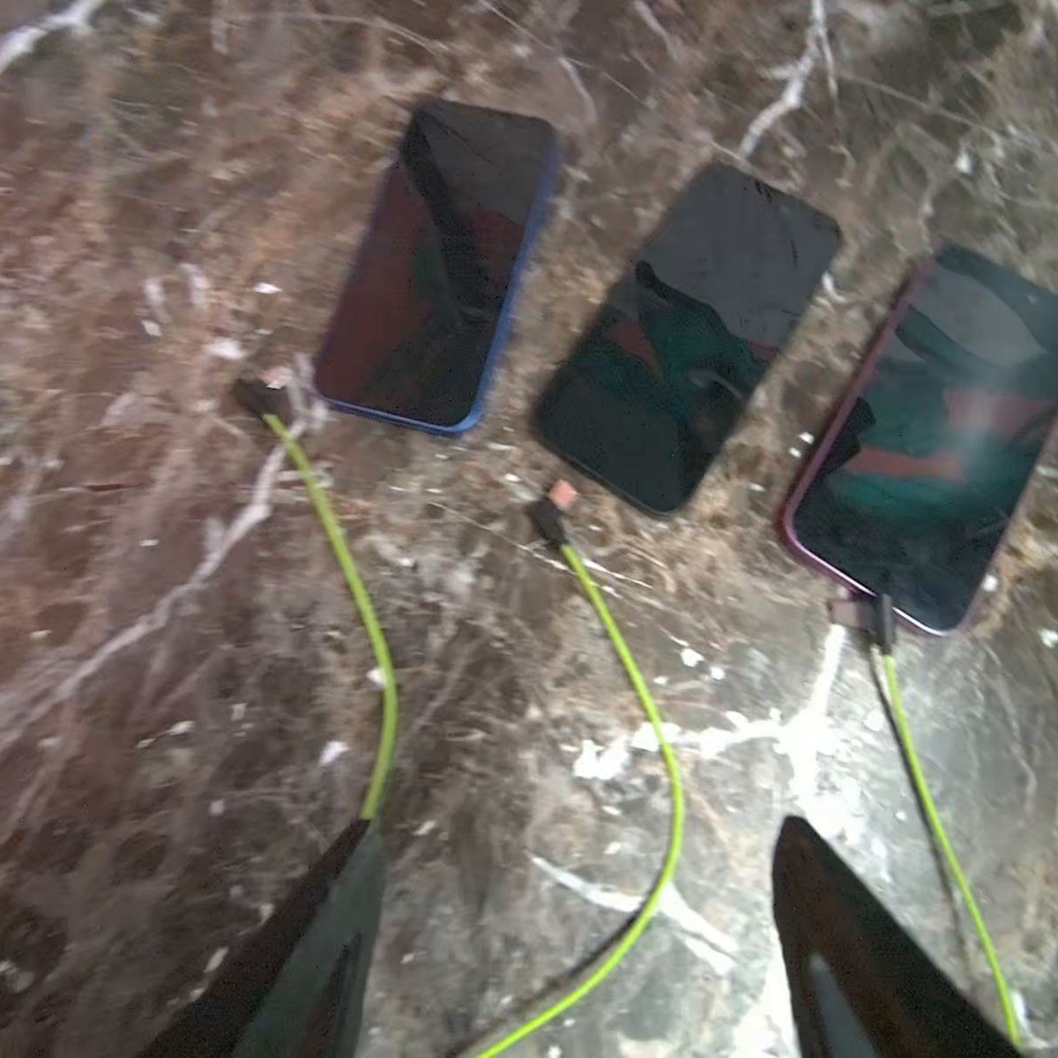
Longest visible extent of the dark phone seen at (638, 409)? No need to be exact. about 0.15 m
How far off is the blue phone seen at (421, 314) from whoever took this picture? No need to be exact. about 0.25 m
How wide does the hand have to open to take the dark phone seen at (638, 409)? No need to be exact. about 0.07 m
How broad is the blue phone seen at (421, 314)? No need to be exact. about 0.07 m
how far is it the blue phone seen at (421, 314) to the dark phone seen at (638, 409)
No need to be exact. about 0.10 m
